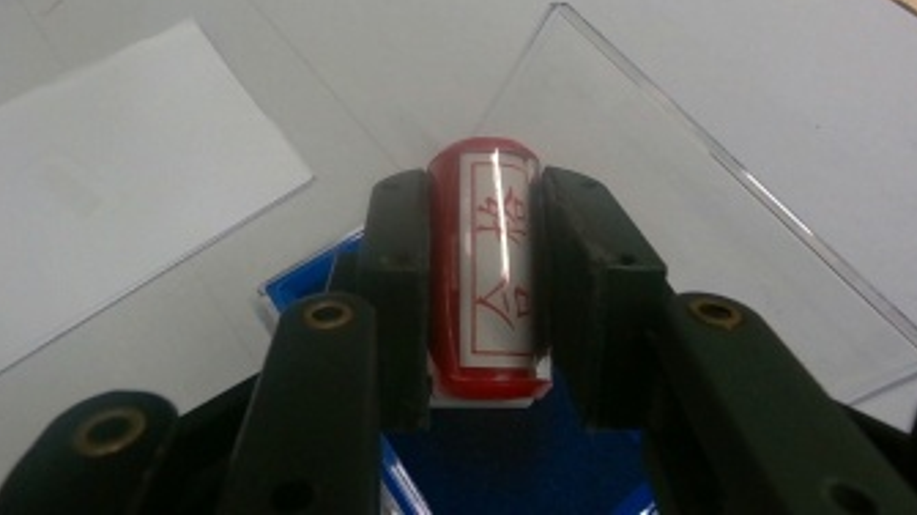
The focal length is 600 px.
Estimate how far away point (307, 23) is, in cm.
29.6
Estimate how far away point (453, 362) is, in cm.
9.0
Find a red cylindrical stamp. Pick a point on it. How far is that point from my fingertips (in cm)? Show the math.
Where the fingertips would meet: at (478, 220), depth: about 11.2 cm
Red cylindrical stamp: at (483, 171), depth: about 10.3 cm
Forward = object depth - fingertip depth = 10.3 - 11.2 = -0.9 cm
Right of the fingertips: about 0.0 cm
Down from the fingertips: about -0.9 cm
Total distance = sqrt(forward^2 + right^2 + down^2) = sqrt((-0.9)^2 + 0.0^2 + (-0.9)^2) = 1.3 cm
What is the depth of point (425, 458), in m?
0.19
